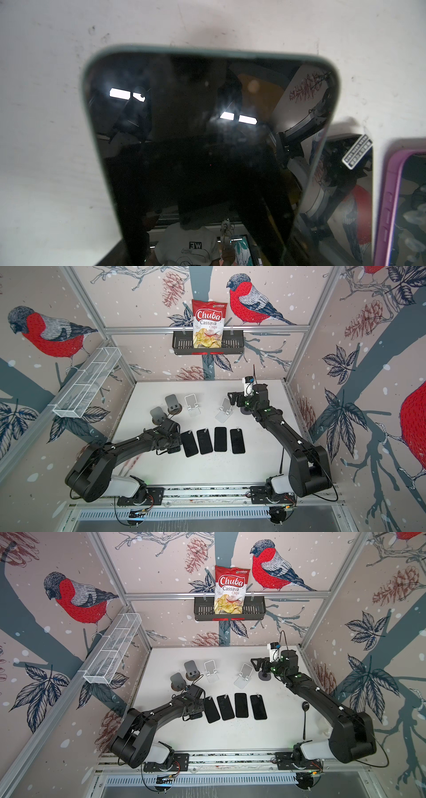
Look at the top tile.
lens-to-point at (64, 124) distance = 8 centimeters
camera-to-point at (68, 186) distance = 9 centimeters
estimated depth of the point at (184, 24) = 8 centimeters
